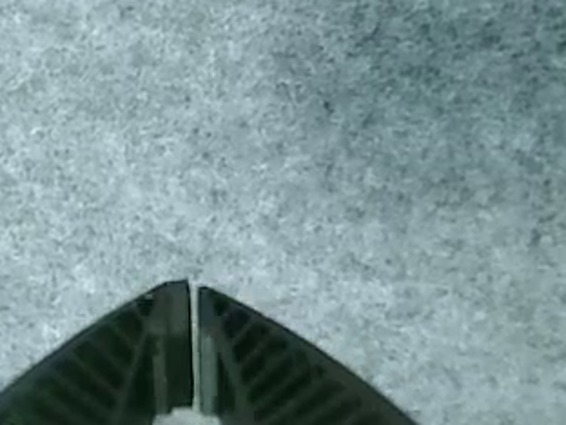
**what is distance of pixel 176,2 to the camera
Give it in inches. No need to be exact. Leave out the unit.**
6

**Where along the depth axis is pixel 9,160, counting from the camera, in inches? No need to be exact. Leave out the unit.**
7

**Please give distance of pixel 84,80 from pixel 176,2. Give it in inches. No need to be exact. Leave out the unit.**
1

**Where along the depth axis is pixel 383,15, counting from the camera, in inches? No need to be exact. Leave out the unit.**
6

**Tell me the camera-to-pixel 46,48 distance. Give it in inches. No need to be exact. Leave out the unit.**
7

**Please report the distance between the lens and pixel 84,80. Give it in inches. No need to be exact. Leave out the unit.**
7

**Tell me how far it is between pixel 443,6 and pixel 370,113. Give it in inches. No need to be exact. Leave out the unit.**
1

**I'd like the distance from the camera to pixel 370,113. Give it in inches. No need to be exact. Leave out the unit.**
7

